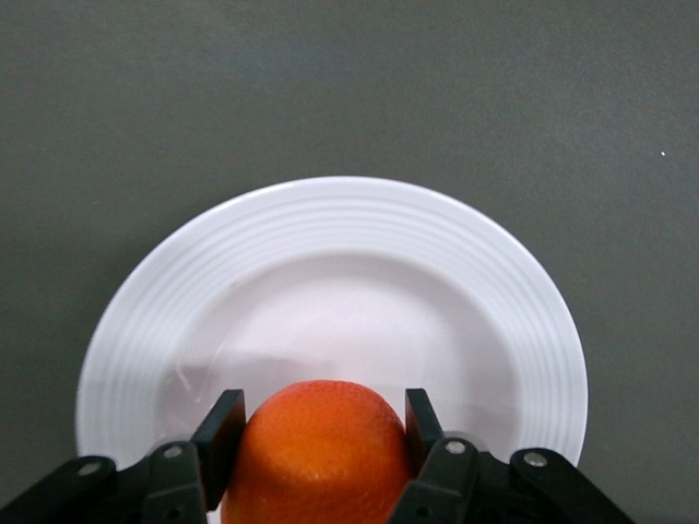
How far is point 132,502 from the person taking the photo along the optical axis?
102 millimetres

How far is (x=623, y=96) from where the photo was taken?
0.658 ft

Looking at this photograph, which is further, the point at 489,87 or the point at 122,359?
the point at 489,87

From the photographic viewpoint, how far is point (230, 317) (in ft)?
0.616

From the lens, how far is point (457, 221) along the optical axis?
17.5 centimetres

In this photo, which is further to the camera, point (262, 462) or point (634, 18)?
point (634, 18)

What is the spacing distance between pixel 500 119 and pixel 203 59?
0.137 metres

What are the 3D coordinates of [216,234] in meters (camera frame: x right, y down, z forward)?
(-0.054, -0.013, 0.167)

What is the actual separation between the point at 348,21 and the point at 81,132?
0.127 metres

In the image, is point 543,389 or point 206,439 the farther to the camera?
point 543,389

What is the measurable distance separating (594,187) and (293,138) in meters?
0.149

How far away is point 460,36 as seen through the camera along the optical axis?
0.621 feet

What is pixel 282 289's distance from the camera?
19.1 cm

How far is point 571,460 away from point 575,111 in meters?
0.166

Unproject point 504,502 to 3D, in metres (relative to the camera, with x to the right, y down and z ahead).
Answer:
(0.037, 0.057, 0.101)

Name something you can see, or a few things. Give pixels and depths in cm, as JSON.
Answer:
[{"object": "plate", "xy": [328, 273], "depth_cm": 19.0}, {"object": "orange", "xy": [317, 453], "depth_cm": 12.3}]

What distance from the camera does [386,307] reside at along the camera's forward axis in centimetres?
20.0

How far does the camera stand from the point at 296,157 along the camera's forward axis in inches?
7.62
